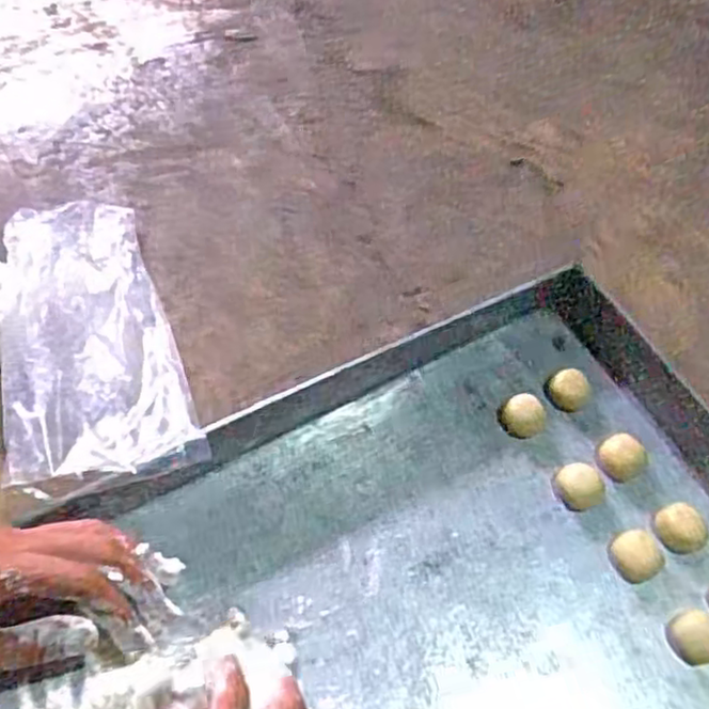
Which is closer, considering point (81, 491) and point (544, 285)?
point (81, 491)

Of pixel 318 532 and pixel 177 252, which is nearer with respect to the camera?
pixel 318 532

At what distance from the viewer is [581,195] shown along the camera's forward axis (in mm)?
630

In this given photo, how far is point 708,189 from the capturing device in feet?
2.090

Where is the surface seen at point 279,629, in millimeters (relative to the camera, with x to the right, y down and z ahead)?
(-46, 167, 459)

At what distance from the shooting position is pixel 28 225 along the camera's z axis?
53.6 centimetres

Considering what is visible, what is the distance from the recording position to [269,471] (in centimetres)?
50.6

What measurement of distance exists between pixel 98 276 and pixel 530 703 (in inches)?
15.60

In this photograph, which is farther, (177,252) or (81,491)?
(177,252)

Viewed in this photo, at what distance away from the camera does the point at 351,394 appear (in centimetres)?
52.5

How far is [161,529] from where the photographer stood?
483mm

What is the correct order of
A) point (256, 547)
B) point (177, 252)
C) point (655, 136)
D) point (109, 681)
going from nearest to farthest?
point (109, 681), point (256, 547), point (177, 252), point (655, 136)

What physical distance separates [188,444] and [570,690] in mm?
270

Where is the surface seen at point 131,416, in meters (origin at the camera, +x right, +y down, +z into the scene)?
(-0.140, 0.039, 0.462)

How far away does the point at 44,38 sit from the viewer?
68.9 cm

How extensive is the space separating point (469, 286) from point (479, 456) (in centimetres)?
13.8

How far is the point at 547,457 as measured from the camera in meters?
0.515

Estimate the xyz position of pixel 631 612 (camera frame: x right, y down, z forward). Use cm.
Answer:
(17.1, 15.9, 47.2)

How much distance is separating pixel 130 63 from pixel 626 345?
0.508 meters

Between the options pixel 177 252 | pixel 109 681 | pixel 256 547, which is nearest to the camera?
pixel 109 681

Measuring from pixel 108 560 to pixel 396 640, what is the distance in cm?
18.7

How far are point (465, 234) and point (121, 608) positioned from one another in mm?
390

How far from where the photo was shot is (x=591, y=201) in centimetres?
62.8
